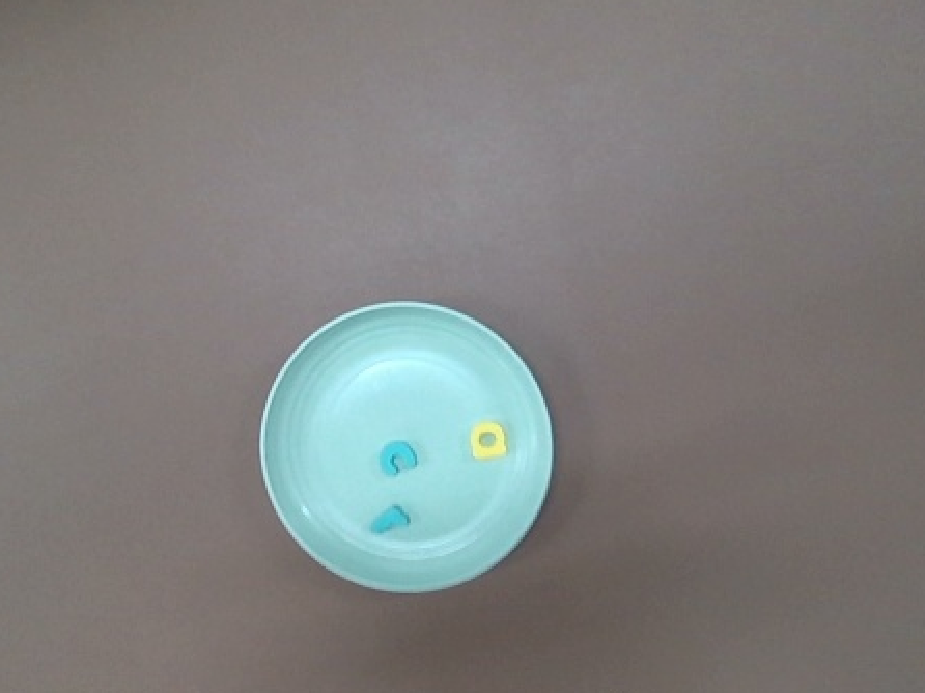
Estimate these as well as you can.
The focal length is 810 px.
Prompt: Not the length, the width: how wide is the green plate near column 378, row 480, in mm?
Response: About 197mm

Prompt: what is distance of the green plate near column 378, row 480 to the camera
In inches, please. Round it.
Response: About 22in

